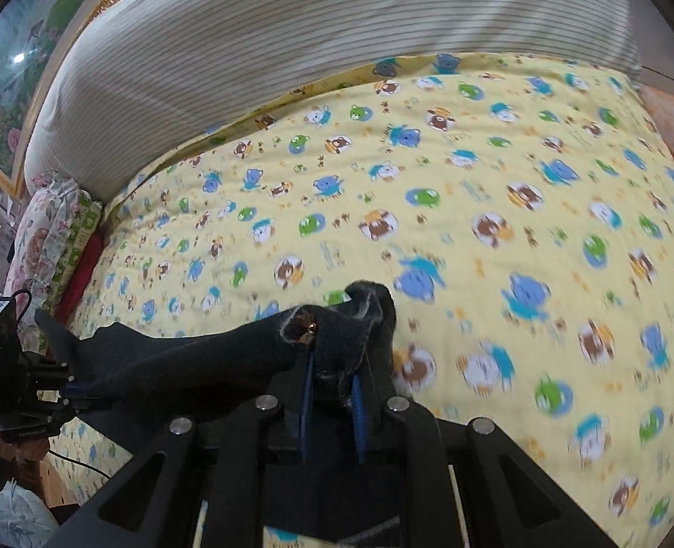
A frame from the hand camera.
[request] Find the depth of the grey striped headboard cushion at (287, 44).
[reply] 25.2 cm.
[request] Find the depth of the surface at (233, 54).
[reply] 25.8 cm.
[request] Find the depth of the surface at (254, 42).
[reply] 24.8 cm.
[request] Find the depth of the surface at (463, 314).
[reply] 16.5 cm.
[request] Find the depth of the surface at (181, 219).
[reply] 37.5 cm.
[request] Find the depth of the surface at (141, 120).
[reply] 32.4 cm.
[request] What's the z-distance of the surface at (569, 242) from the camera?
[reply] 15.1 cm.
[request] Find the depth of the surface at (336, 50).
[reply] 25.6 cm.
